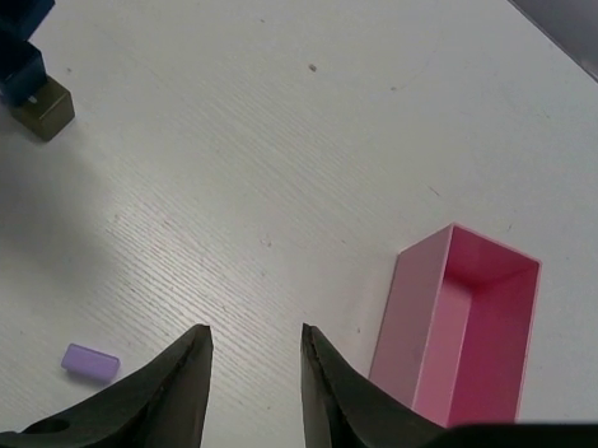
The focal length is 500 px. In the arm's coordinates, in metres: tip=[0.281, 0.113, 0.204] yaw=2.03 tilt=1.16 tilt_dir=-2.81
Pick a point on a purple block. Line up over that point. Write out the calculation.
Purple block: at (88, 363)
Going straight down, the gripper lands at: (187, 378)
Gap right in the image ≈ -0.060 m
Gap up in the image ≈ 0.006 m
Image right, in the arm's axes = (cos(yaw), sin(yaw)) = (cos(2.03), sin(2.03)) = (-0.443, 0.896)
Image up, in the arm's axes = (-sin(yaw), cos(yaw)) = (-0.896, -0.443)
Move = gap right * image right + gap up * image up = -0.060 * (-0.443, 0.896) + 0.006 * (-0.896, -0.443) = (0.021, -0.056) m
Target = tip + move = (0.281, 0.113) + (0.021, -0.056) = (0.302, 0.057) m
Distance to move = sqrt(0.021^2 + (-0.056)^2) = 0.060 m
Already lined up (within 0.02 m)? 0.060 >= 0.02, so no
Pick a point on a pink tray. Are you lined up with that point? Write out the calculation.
Pink tray: at (449, 358)
Going straight down, the gripper lands at: (187, 378)
Gap right in the image ≈ 0.198 m
Gap up in the image ≈ 0.020 m
Image right, in the arm's axes = (cos(yaw), sin(yaw)) = (cos(2.03), sin(2.03)) = (-0.443, 0.896)
Image up, in the arm's axes = (-sin(yaw), cos(yaw)) = (-0.896, -0.443)
Move = gap right * image right + gap up * image up = 0.198 * (-0.443, 0.896) + 0.020 * (-0.896, -0.443) = (-0.106, 0.169) m
Target = tip + move = (0.281, 0.113) + (-0.106, 0.169) = (0.175, 0.282) m
Distance to move = sqrt((-0.106)^2 + 0.169^2) = 0.199 m
Lined up (within 0.02 m)? 0.199 >= 0.02, so no
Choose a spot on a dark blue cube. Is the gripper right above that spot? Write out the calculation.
Dark blue cube: at (3, 61)
Going straight down, the gripper lands at: (187, 378)
Gap right in the image ≈ -0.120 m
Gap up in the image ≈ 0.171 m
Image right, in the arm's axes = (cos(yaw), sin(yaw)) = (cos(2.03), sin(2.03)) = (-0.443, 0.896)
Image up, in the arm's axes = (-sin(yaw), cos(yaw)) = (-0.896, -0.443)
Move = gap right * image right + gap up * image up = -0.120 * (-0.443, 0.896) + 0.171 * (-0.896, -0.443) = (-0.100, -0.183) m
Target = tip + move = (0.281, 0.113) + (-0.100, -0.183) = (0.181, -0.070) m
Distance to move = sqrt((-0.100)^2 + (-0.183)^2) = 0.209 m
Lined up (within 0.02 m)? 0.209 >= 0.02, so no
